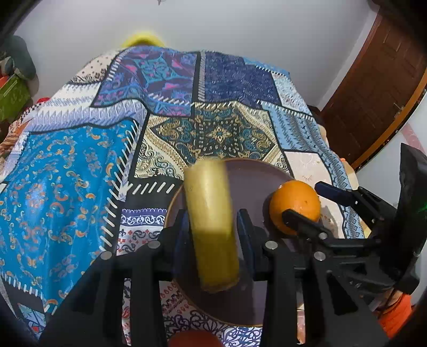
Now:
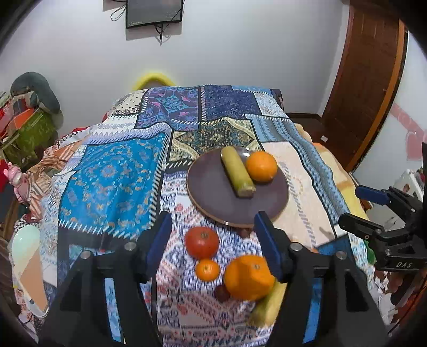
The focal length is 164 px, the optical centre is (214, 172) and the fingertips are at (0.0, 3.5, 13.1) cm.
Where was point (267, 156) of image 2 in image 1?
[309, 195]
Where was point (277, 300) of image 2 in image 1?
out of view
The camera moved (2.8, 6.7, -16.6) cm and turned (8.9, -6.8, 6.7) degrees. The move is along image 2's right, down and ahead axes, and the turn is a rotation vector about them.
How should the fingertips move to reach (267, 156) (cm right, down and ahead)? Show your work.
Match in image 1: (309, 195)
Lens distortion: too large to triangulate
Depth ≈ 30.4 cm
Right of the camera ≈ 10.2 cm
Down from the camera ≈ -2.9 cm
Offset = (right, down, depth) − fingertips = (10.2, -2.9, 30.4) − (0.0, 3.5, 13.1) = (10.2, -6.4, 17.3) cm
If I closed now, would that point be between the fingertips? no
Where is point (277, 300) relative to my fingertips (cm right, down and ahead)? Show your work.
Match in image 1: out of view, so can't triangulate
Depth ≈ 14.8 cm
Right of the camera ≈ 7.9 cm
Down from the camera ≈ 16.3 cm
Offset = (right, down, depth) − fingertips = (7.9, 16.3, 14.8) − (0.0, 3.5, 13.1) = (7.9, 12.8, 1.7) cm
If I closed now, would that point be between the fingertips? no
